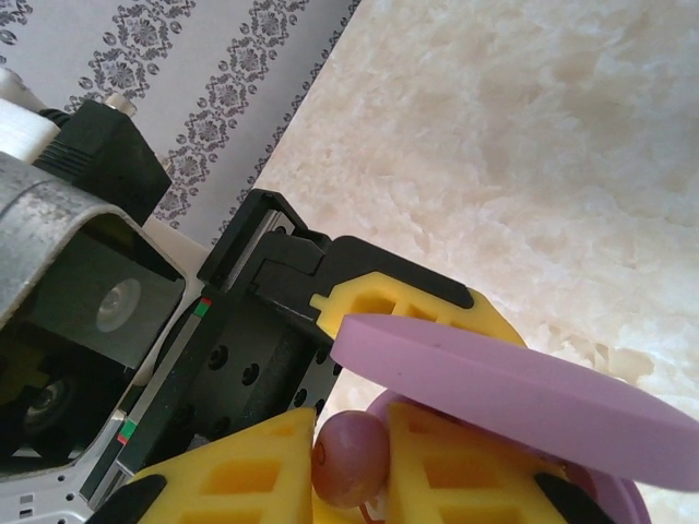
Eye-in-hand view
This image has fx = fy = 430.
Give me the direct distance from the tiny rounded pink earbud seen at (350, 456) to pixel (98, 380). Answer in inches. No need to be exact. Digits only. 2
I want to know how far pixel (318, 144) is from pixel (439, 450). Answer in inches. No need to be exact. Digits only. 22
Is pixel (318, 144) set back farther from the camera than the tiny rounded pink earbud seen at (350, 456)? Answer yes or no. Yes.
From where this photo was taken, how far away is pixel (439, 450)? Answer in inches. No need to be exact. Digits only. 3
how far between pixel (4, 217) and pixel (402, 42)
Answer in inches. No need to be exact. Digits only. 23
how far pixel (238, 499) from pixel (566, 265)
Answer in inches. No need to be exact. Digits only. 14
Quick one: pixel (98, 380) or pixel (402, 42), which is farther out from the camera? pixel (402, 42)
